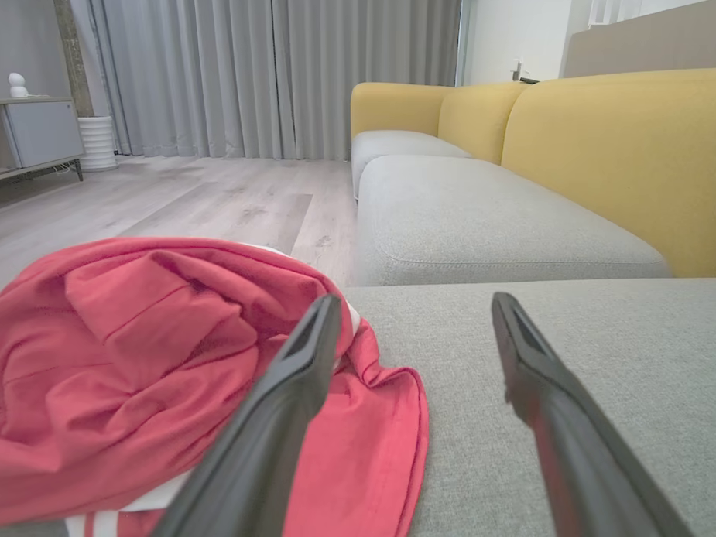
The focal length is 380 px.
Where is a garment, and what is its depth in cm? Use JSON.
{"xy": [111, 366], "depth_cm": 17.4}
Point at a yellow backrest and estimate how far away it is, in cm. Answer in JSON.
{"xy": [693, 157], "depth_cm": 70.7}
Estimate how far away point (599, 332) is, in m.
0.336
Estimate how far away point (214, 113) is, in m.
3.154
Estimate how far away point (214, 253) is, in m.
0.220
